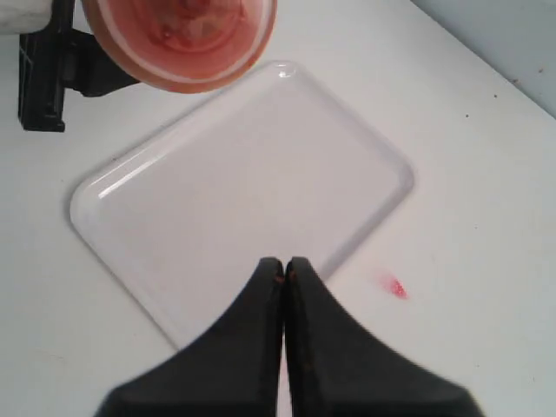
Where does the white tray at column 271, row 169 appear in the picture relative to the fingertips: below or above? above
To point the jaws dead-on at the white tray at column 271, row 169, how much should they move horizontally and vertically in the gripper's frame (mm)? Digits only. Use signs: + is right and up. [-4, -46]
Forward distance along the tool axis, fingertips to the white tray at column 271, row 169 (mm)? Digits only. 275
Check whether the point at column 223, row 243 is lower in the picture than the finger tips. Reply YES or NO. NO
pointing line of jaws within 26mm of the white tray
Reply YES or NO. NO
